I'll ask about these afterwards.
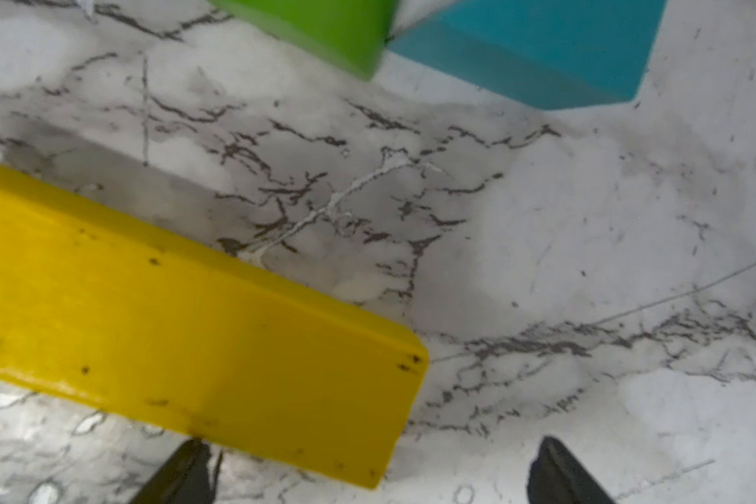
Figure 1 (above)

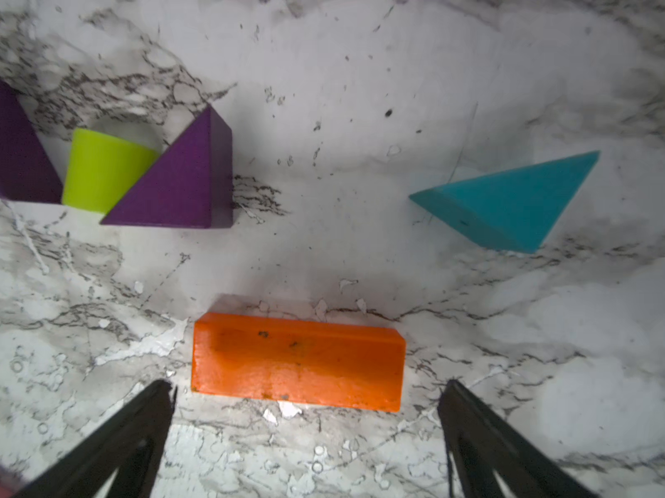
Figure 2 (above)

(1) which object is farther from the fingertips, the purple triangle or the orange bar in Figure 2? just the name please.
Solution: The purple triangle.
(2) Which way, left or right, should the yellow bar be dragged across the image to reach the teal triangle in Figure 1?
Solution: Right.
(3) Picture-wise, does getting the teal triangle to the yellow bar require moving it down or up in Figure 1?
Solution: Down.
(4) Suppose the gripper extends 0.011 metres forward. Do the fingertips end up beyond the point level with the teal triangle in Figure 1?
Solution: No.
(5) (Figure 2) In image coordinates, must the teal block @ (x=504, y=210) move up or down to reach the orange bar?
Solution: Down.
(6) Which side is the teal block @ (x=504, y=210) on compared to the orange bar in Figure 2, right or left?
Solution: Right.
